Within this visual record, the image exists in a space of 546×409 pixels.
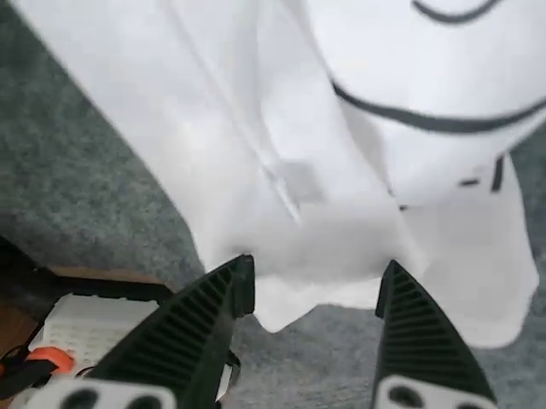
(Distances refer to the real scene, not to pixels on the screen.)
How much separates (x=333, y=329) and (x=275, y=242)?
5.9cm

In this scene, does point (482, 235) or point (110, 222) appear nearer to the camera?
point (482, 235)

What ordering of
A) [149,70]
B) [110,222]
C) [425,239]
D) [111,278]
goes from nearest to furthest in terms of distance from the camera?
[149,70], [425,239], [110,222], [111,278]

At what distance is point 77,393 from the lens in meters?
0.070

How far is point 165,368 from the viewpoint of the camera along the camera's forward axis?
3.29 inches

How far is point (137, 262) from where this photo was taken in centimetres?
18.0

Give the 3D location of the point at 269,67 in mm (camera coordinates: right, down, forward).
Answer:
(-4, -42, 117)

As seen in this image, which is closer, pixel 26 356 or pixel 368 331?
pixel 368 331

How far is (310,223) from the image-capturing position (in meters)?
0.150

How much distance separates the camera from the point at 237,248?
163 mm

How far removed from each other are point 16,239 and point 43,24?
0.361 feet

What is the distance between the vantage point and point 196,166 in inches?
5.60

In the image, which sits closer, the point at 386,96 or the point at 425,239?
the point at 386,96

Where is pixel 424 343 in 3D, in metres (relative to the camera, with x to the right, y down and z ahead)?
(0.033, 0.032, 0.089)

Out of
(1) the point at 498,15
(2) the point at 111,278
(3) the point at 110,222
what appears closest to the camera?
(1) the point at 498,15

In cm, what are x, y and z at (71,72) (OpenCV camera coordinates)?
(-6.9, -4.4, 12.7)

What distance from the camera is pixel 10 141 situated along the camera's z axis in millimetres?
148

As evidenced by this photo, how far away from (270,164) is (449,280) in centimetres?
8.7

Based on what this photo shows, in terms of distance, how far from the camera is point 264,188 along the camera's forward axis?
14.3 cm

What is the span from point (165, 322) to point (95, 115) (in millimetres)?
81

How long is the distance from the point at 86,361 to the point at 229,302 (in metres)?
0.144

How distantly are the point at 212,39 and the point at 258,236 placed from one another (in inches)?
3.01

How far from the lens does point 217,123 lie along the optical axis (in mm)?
130
